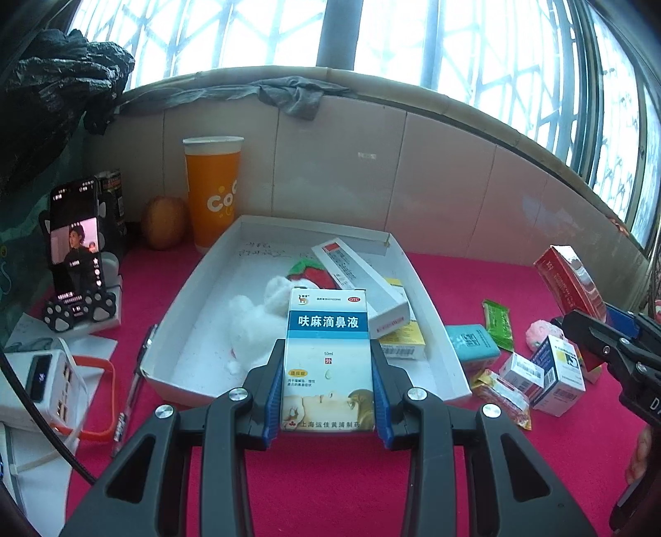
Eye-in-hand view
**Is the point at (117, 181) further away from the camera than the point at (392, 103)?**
Nope.

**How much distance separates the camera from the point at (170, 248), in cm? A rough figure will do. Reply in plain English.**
The camera sees the point at (170, 248) at a depth of 34 cm.

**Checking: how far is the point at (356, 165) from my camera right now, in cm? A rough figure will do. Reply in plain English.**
Seen from the camera, the point at (356, 165) lies at a depth of 37 cm.

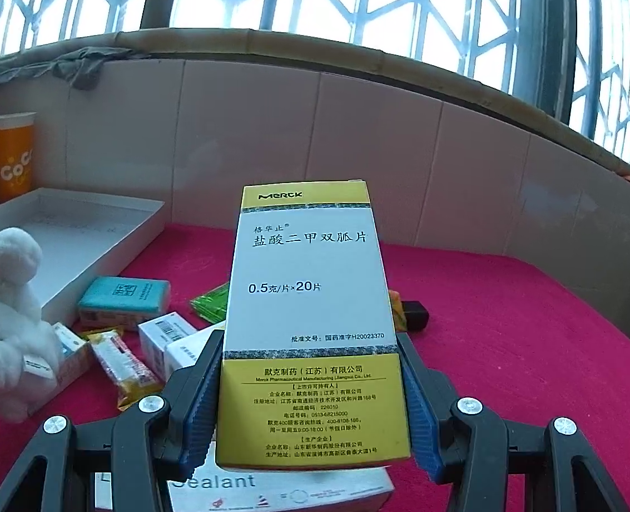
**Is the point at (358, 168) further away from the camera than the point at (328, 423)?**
Yep.

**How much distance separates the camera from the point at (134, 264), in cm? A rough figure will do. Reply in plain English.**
The camera sees the point at (134, 264) at a depth of 35 cm.

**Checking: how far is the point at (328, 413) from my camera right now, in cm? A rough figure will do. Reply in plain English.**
Seen from the camera, the point at (328, 413) lies at a depth of 9 cm.

